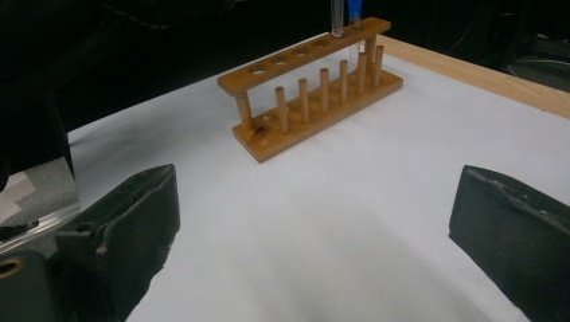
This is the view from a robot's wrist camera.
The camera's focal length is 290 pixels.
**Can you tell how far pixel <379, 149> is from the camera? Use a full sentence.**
The distance between the camera and pixel <379, 149> comes out to 33.0 cm.

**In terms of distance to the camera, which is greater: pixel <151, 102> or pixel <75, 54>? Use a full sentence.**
Of pixel <151, 102> and pixel <75, 54>, the one farther from the camera is pixel <151, 102>.

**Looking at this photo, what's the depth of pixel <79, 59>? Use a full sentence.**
The range from the camera to pixel <79, 59> is 29.0 cm.

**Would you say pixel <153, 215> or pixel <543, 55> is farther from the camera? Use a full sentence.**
Of pixel <153, 215> and pixel <543, 55>, the more distant from the viewpoint is pixel <543, 55>.

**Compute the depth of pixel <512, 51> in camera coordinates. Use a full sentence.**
The estimated depth of pixel <512, 51> from the camera is 140.1 cm.

